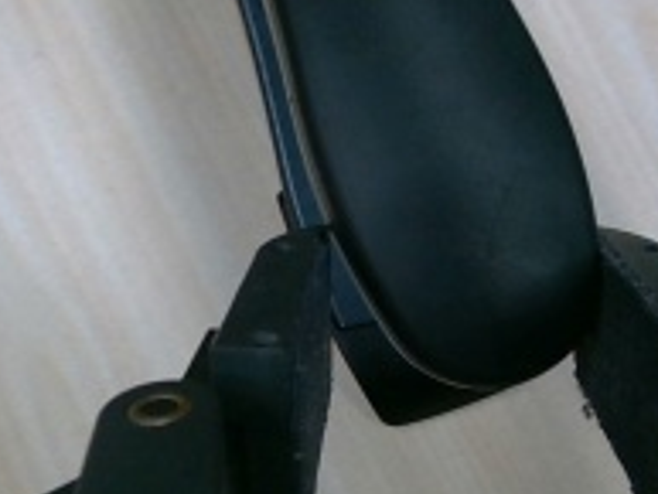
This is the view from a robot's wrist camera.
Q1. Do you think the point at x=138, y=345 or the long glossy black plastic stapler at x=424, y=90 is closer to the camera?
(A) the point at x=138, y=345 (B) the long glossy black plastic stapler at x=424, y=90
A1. B

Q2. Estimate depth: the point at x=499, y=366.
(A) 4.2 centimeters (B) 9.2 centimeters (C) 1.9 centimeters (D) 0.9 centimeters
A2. B

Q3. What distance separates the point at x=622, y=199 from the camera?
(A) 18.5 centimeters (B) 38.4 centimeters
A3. A

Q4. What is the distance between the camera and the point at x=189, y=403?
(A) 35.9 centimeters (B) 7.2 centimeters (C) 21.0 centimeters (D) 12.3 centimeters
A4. B

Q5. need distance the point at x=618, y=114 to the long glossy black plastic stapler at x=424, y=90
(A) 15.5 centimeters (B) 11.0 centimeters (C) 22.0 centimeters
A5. B

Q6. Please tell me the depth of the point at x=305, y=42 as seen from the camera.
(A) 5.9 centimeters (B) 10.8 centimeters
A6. B

